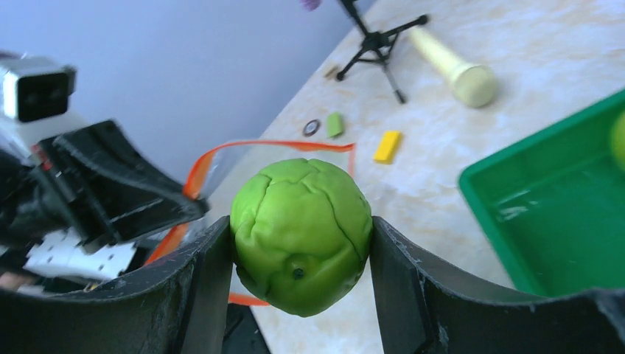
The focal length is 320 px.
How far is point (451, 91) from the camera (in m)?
0.457
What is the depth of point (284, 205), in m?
0.116
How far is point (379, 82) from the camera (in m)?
0.569
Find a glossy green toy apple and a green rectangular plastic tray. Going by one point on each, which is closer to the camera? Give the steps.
Glossy green toy apple: at (300, 213), depth ≈ 11.5 cm
Green rectangular plastic tray: at (543, 189), depth ≈ 31.5 cm
Comparison: 11.5 < 31.5
Closer to the camera: glossy green toy apple
